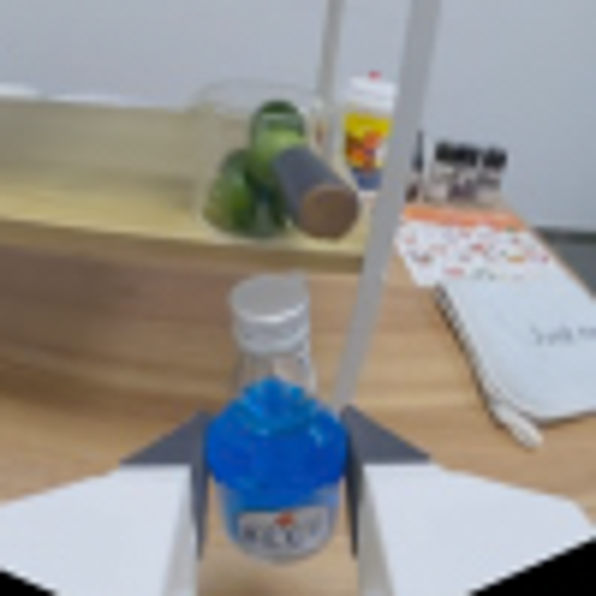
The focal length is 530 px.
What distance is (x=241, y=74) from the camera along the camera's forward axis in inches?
74.40

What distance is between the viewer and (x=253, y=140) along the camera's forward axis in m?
0.188

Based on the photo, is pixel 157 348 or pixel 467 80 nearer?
pixel 157 348

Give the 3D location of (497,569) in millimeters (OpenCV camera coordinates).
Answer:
(30, 44, 67)

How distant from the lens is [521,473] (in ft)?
1.052

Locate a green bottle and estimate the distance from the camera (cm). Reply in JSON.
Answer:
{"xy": [259, 175], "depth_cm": 19.5}

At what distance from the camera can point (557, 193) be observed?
7.712 feet

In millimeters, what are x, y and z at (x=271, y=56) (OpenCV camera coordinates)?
(-98, -927, 1860)

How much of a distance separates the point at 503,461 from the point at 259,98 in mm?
285

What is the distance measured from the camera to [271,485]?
11.7 cm

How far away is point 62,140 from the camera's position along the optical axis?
11.10 inches

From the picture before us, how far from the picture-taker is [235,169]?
0.647ft

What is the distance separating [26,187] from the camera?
0.728 feet

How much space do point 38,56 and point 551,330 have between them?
208.6 cm

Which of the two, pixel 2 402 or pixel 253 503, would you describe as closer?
pixel 253 503

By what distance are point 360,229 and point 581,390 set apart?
0.261 meters

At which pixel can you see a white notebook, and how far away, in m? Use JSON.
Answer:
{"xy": [545, 336], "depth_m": 0.426}

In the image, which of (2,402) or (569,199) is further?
(569,199)

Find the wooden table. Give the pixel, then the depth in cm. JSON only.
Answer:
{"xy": [44, 360], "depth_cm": 34.8}

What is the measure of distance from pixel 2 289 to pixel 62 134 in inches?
7.27
